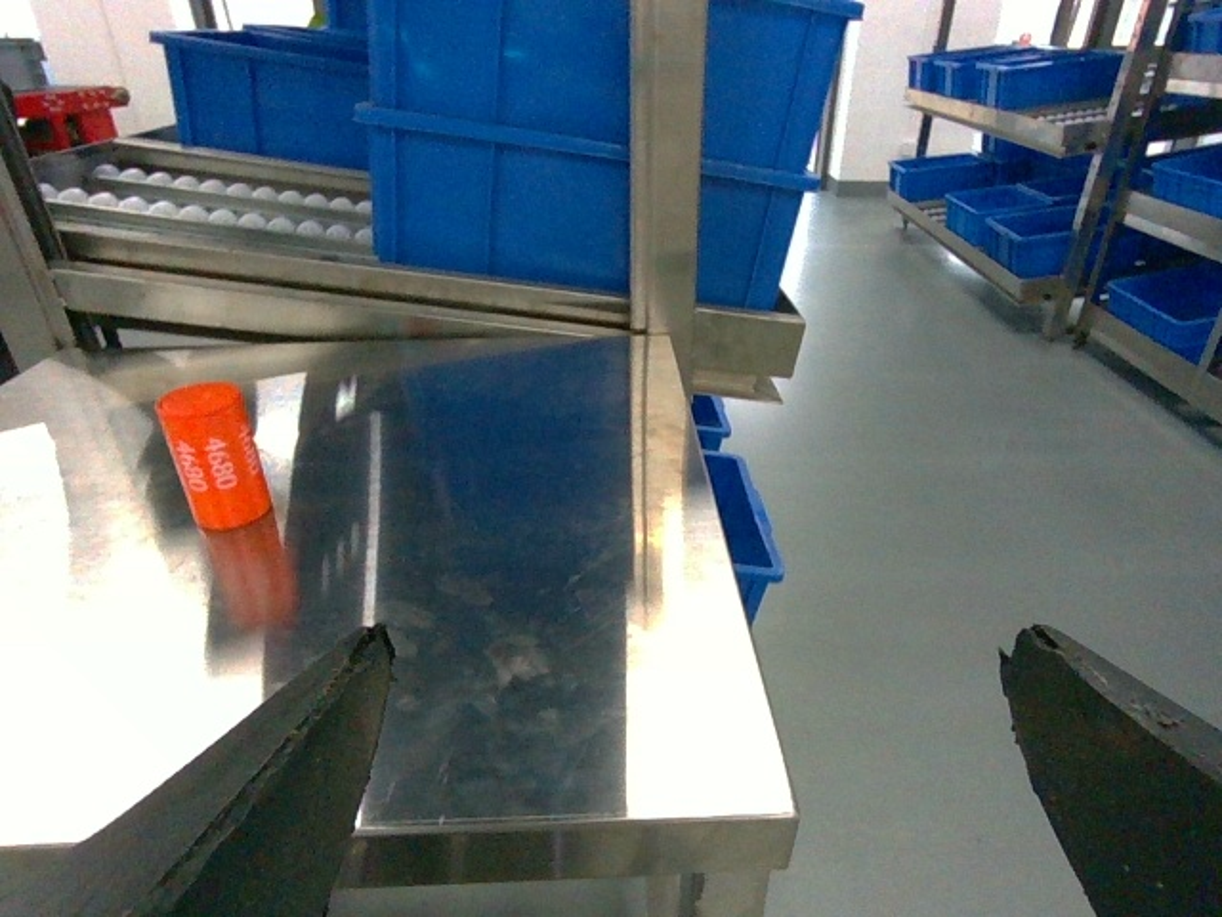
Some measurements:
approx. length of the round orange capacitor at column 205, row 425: 0.091 m
